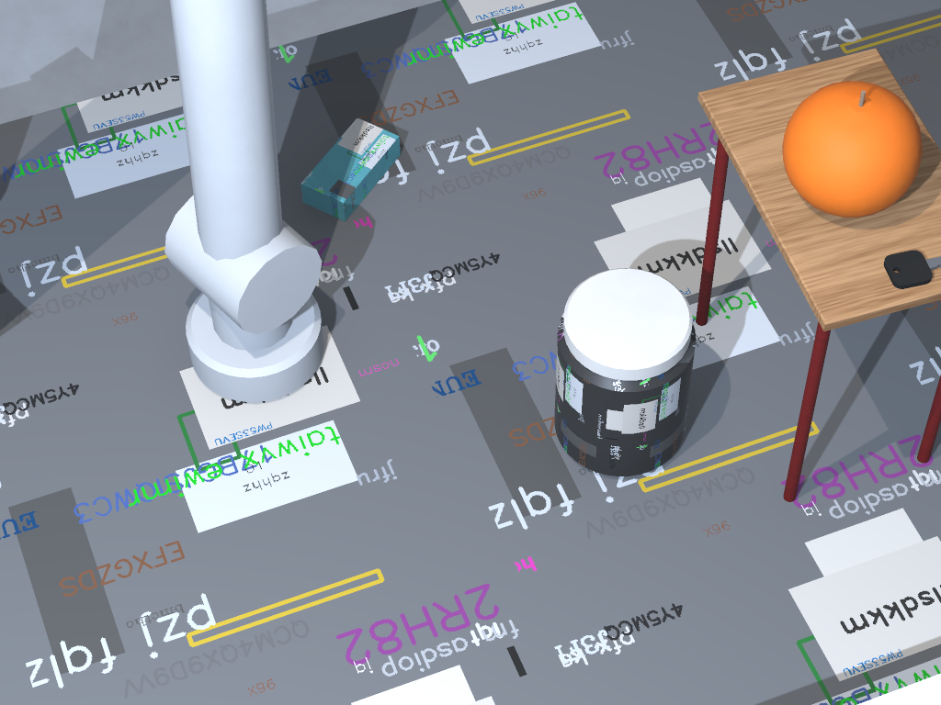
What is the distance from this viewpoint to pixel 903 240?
116.4cm

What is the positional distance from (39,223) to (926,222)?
2.049ft

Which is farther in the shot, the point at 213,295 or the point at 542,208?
the point at 542,208

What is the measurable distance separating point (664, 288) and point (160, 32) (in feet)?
5.44

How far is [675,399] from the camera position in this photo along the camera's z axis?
1.26 m

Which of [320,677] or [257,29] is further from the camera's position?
[320,677]

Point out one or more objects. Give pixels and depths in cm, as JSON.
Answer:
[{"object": "key", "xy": [910, 269], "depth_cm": 114.7}]

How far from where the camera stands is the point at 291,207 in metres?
1.46

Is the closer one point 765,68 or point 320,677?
point 320,677

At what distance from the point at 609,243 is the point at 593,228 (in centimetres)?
1.8

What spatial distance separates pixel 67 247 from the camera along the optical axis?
1437mm

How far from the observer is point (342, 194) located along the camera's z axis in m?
1.44

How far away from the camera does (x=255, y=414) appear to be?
4.429ft

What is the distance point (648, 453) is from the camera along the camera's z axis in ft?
4.25

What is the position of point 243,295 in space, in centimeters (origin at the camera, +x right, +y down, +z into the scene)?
(-13.8, -3.5, 126.0)

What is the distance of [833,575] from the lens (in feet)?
4.17

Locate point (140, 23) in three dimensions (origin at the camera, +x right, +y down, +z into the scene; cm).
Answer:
(-44.4, -44.3, 279.1)

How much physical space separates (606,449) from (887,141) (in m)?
0.28
